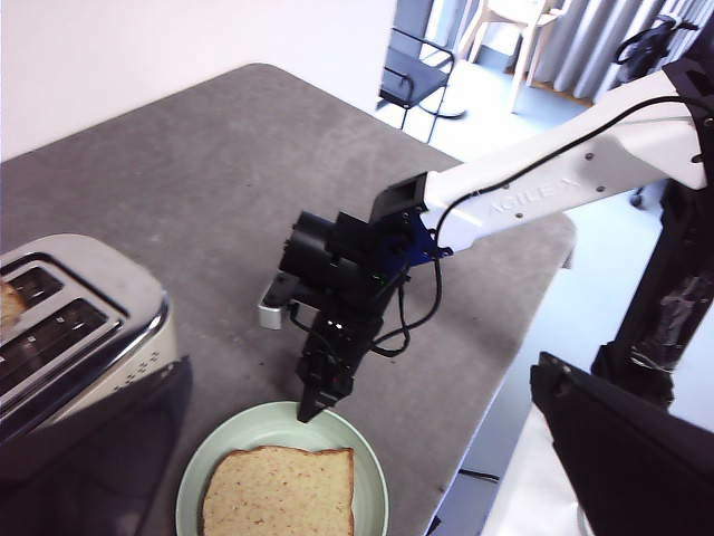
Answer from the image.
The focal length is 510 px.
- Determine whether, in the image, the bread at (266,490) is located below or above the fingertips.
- below
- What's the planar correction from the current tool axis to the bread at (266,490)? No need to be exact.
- 10 centimeters to the left, then 31 centimeters down
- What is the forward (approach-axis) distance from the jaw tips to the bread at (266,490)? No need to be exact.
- about 28 centimeters
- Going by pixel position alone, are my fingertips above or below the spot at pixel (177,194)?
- below
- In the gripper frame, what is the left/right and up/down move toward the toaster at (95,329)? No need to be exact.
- 21 centimeters to the left, then 11 centimeters down
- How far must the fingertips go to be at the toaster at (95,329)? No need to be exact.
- about 34 centimeters
